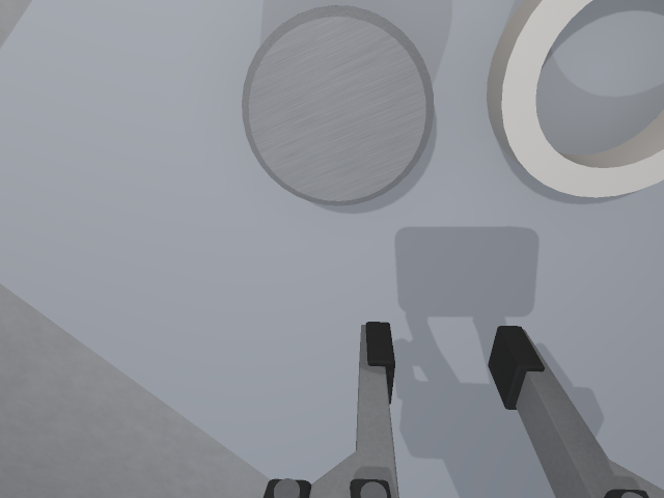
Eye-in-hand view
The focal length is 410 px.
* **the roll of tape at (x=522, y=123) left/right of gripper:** right
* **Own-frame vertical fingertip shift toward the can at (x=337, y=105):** up
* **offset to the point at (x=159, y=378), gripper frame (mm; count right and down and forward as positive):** (-162, 148, 125)
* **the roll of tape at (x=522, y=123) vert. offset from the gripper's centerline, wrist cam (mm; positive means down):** -41
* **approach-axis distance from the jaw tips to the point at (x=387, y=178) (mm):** 92
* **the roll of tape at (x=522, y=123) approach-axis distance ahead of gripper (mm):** 102
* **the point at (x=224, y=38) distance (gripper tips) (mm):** 173
